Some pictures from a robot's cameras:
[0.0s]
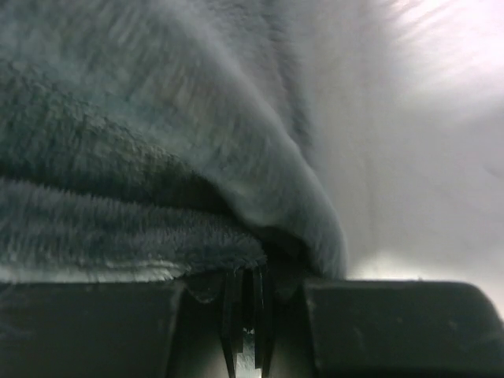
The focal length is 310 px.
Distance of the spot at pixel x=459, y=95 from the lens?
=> In camera coordinates, the spot at pixel x=459, y=95 has a depth of 90 millimetres.
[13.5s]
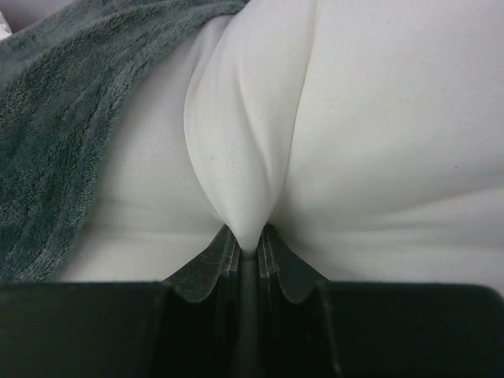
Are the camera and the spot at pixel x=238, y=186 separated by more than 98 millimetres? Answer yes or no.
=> yes
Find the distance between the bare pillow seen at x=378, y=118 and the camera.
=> The bare pillow seen at x=378, y=118 lies at roughly 149 millimetres from the camera.
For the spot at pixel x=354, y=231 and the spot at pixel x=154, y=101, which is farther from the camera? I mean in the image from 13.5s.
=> Between the spot at pixel x=354, y=231 and the spot at pixel x=154, y=101, the object deeper in the scene is the spot at pixel x=154, y=101.
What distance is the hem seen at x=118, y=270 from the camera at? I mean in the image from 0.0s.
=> From where the picture was taken, the hem seen at x=118, y=270 is about 94 millimetres away.
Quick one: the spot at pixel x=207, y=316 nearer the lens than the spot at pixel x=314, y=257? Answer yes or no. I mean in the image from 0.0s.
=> yes
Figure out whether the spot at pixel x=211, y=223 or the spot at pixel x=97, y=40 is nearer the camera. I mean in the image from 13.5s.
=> For the spot at pixel x=97, y=40 versus the spot at pixel x=211, y=223, closer to the camera is the spot at pixel x=211, y=223.
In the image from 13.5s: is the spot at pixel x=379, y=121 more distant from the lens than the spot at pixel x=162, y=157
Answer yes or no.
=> no
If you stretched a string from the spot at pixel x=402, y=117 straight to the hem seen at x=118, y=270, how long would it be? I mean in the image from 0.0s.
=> The spot at pixel x=402, y=117 and the hem seen at x=118, y=270 are 103 millimetres apart.
